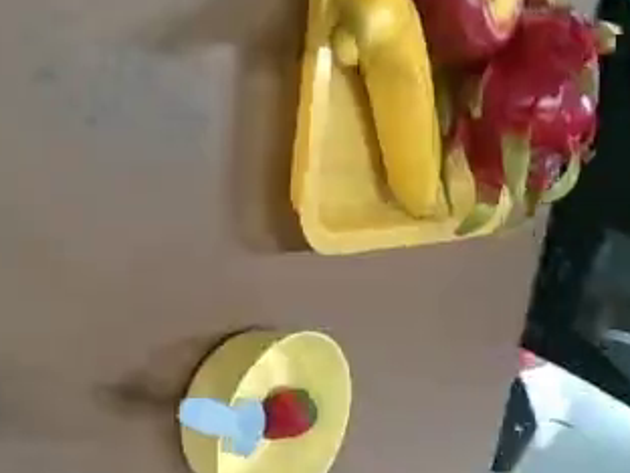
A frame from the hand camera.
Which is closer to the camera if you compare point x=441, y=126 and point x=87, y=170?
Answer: Point x=87, y=170
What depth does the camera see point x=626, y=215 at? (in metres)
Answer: 1.271 m
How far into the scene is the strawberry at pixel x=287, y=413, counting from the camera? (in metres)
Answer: 0.483 m
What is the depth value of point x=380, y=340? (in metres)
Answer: 0.598 m
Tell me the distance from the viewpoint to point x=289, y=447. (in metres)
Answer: 0.491 m
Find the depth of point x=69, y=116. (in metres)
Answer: 0.360 m
